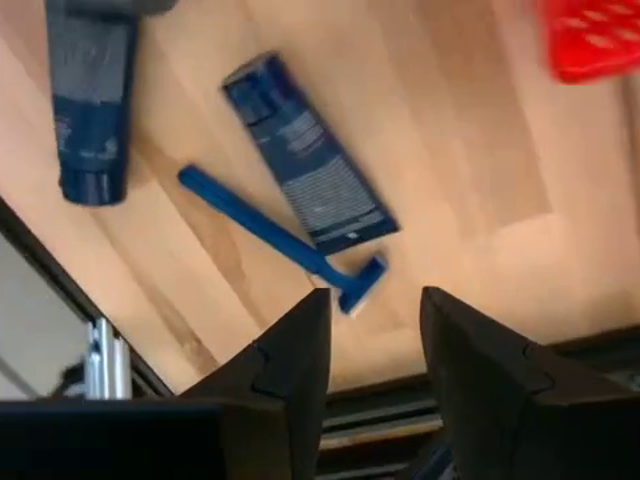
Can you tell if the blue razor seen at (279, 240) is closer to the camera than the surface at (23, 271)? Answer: Yes
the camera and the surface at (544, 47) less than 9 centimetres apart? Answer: No
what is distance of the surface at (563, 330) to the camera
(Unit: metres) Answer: 0.234 metres
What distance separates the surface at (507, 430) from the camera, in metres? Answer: 0.063 metres
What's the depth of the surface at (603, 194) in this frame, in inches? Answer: 7.5 inches
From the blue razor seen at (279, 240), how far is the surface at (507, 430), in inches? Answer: 6.7 inches
